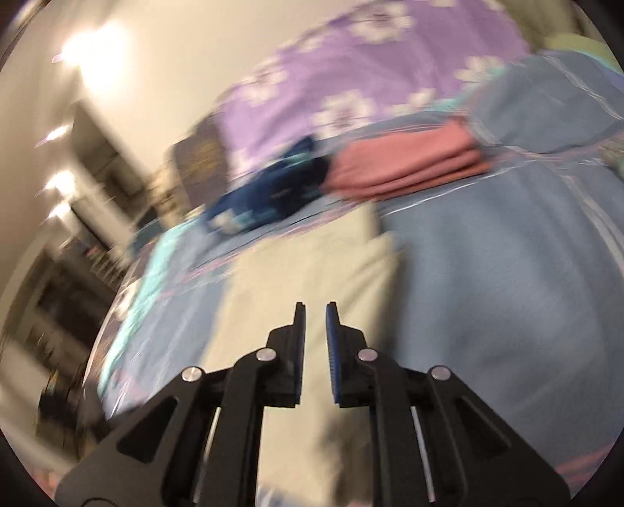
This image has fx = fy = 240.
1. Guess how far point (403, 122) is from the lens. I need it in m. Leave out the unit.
0.520
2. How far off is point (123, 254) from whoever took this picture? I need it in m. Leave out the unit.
2.446
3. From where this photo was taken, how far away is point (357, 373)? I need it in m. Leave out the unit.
0.075
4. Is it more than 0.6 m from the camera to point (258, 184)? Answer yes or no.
no
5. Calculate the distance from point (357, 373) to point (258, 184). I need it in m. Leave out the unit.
0.419
